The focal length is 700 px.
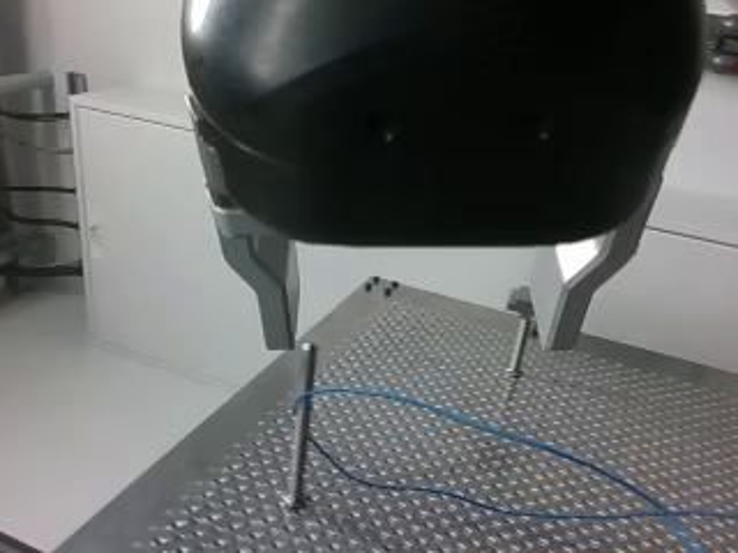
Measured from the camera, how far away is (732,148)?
142.6 centimetres

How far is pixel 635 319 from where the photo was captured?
1366mm

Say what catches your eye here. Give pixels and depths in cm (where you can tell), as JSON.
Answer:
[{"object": "blue cable", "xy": [367, 392]}, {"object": "upright post", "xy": [300, 425], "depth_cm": 55.4}, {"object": "table", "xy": [586, 404], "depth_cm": 78.4}]

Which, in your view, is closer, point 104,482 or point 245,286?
point 104,482

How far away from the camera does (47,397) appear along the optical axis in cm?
180.5

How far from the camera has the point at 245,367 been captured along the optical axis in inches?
72.00

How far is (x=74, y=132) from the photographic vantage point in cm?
177.2

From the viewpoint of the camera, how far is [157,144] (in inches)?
66.04

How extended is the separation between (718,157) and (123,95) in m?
1.407

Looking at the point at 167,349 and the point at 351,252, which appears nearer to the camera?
the point at 351,252

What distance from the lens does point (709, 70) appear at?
1.393 metres

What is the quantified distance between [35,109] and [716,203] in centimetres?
181.2

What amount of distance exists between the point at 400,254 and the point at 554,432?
87.0cm

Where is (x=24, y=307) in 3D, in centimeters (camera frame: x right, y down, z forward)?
(-108.1, 9.8, 220.2)

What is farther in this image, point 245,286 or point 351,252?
point 245,286

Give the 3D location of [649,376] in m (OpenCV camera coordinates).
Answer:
(0.342, 0.122, 0.854)

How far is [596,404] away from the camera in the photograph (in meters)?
0.786

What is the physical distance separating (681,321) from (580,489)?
0.799m
